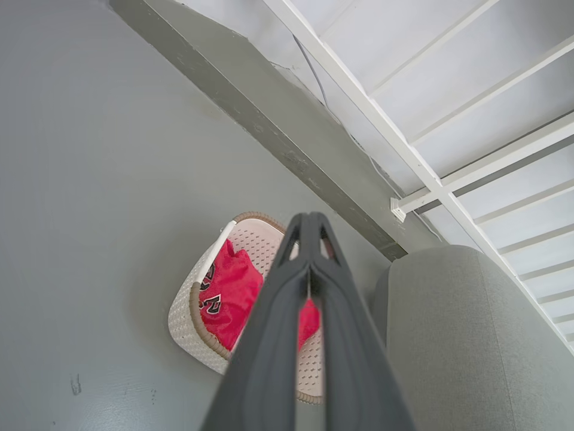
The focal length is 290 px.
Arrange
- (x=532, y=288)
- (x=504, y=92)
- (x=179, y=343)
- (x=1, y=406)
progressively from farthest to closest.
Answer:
(x=532, y=288), (x=504, y=92), (x=179, y=343), (x=1, y=406)

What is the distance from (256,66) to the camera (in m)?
0.804

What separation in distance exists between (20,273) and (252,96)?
0.576m

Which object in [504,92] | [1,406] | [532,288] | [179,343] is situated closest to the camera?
[1,406]

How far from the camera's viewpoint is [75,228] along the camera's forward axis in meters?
0.423

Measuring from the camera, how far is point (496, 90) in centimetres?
67.2

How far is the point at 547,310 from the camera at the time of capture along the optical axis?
1.095m

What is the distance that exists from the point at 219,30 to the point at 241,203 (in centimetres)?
47.8

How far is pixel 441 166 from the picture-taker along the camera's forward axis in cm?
108.7

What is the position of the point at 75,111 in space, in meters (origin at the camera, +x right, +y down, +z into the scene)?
(-0.358, -0.176, 0.490)

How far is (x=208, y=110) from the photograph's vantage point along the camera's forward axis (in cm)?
70.9

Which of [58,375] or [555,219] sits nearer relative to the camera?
[58,375]

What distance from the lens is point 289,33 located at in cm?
85.3

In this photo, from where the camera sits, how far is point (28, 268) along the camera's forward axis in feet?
1.211

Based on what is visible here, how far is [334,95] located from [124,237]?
31.72 inches

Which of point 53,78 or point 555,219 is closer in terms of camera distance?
point 53,78

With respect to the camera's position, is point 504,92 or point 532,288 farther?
point 532,288

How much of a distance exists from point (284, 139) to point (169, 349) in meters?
0.537

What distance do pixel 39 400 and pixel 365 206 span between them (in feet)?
2.595

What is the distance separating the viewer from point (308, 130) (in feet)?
2.772

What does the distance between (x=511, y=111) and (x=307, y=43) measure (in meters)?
0.709

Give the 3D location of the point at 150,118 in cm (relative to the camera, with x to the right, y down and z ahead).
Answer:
(-27.3, -19.5, 58.5)

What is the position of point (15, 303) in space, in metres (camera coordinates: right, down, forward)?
(-0.323, 0.105, 0.346)
